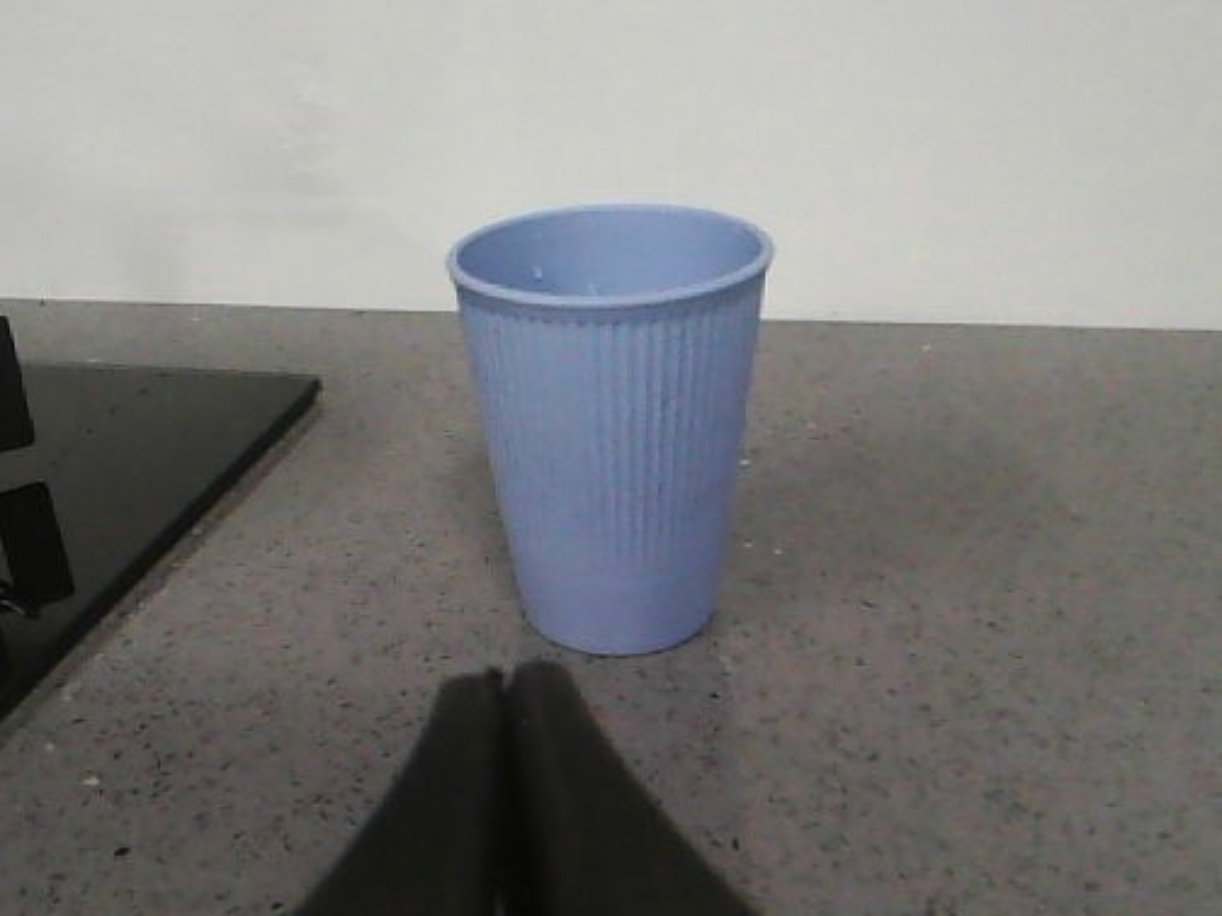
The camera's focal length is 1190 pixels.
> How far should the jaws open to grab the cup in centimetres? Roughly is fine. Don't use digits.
six centimetres
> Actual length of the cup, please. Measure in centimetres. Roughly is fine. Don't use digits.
twelve centimetres
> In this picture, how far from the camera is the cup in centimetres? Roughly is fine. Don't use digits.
twenty-eight centimetres
